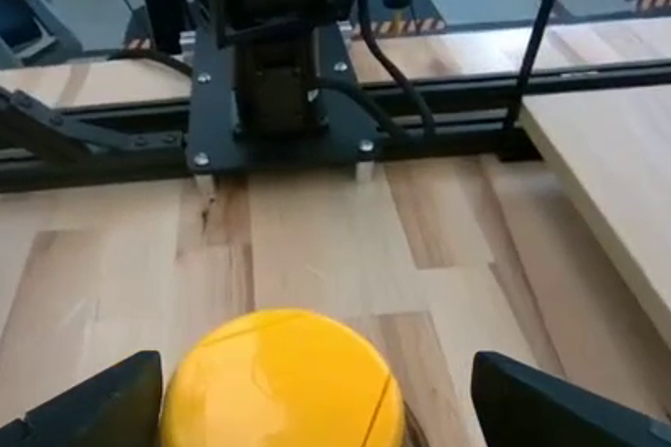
Query: how far sideways is the yellow cap near (280, 423) from the tool tip
Give it in centimeters. Tell me briefly.
Result: Looks like 0.9 centimetres to the left.
Query: For the yellow cap near (280, 423), give the up-or-down offset from the gripper's boresight in the wrist image. Give it in centimeters. Tell me briefly.
Result: You need 0.2 centimetres down.
Query: Guess how far the yellow cap near (280, 423) is from the lens. Give it in centimeters. Tell me briefly.
Result: It's about 9.5 centimetres away.
